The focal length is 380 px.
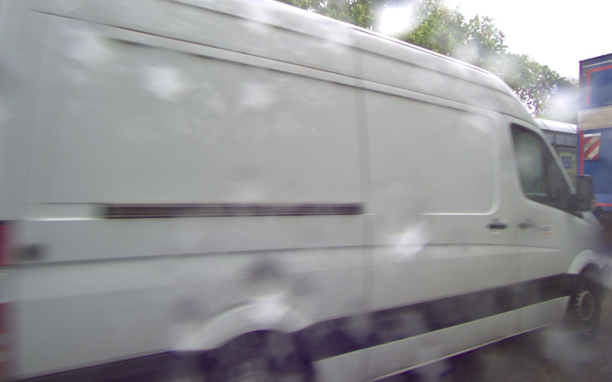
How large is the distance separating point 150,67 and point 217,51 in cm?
34

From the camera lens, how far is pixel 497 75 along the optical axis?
10.0ft

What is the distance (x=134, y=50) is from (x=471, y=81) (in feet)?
8.05

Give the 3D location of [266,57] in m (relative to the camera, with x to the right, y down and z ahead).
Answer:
(-0.21, -0.70, 2.04)

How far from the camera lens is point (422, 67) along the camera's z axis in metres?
2.69

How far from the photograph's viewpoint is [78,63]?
1.59 metres

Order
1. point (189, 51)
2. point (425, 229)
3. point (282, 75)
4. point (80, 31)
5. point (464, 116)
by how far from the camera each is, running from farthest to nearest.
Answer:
point (464, 116), point (425, 229), point (282, 75), point (189, 51), point (80, 31)

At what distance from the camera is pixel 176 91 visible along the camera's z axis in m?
1.82

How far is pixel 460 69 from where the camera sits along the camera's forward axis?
292 centimetres

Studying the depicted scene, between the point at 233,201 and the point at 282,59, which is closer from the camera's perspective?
the point at 233,201

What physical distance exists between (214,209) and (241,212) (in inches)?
5.8

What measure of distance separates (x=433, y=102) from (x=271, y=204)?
1.50 metres

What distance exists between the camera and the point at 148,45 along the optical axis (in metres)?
1.76

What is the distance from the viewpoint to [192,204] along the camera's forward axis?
5.85ft

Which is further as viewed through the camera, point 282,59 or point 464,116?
point 464,116

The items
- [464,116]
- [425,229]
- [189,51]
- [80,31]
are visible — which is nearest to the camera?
[80,31]

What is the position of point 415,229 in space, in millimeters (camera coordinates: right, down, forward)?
(738, 250, 2514)

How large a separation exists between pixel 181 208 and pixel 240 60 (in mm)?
798

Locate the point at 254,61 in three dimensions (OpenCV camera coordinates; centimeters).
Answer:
(-27, -67, 201)

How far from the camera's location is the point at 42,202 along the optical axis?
1.45m

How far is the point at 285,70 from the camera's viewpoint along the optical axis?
2.08m

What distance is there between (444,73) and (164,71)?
2.01m

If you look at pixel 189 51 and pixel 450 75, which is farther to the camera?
pixel 450 75
